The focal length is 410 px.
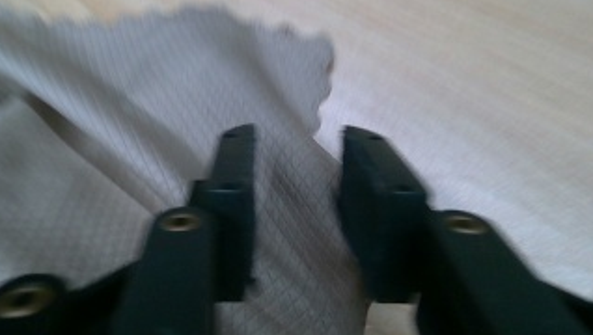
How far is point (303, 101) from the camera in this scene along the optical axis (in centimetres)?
13.6

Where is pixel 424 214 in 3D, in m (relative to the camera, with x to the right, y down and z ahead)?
(0.024, 0.009, 0.078)

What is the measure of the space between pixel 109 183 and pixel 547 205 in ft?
0.447

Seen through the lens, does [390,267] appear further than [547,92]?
No

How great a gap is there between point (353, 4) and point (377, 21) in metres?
0.012

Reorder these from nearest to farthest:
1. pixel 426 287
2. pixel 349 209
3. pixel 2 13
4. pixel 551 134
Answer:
1. pixel 426 287
2. pixel 349 209
3. pixel 551 134
4. pixel 2 13

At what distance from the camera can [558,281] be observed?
12.5cm

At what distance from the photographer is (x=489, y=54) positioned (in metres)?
0.149

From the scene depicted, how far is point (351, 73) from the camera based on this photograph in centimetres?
14.9

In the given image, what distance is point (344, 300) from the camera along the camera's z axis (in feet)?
0.328

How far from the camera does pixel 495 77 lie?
0.480ft

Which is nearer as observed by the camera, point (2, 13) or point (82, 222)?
point (82, 222)

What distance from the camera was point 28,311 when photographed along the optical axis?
0.179 ft

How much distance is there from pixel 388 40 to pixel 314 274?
0.096 metres

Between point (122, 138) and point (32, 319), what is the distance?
7.9 centimetres

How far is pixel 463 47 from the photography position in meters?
0.150

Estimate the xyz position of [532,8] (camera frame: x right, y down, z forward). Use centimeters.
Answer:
(8.8, -6.0, 15.5)

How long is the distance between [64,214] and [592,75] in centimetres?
18.0

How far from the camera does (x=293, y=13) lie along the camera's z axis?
158 mm

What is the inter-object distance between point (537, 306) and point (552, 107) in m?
0.109

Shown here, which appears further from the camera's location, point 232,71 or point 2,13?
point 2,13

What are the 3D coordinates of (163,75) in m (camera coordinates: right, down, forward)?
(-0.049, -0.034, 0.143)

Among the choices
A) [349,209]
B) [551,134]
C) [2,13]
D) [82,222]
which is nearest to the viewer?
[349,209]
